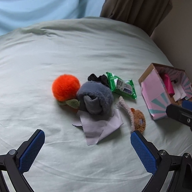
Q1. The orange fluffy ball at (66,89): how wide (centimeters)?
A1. approx. 7.2 centimeters

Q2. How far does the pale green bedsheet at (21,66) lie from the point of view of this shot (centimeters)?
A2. approx. 30.2 centimeters

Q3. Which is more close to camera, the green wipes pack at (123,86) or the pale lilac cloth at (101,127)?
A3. the pale lilac cloth

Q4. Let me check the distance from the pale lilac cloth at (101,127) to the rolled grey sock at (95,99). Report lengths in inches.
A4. approx. 3.0 inches

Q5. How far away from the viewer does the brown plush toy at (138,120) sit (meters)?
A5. approx. 0.250 meters

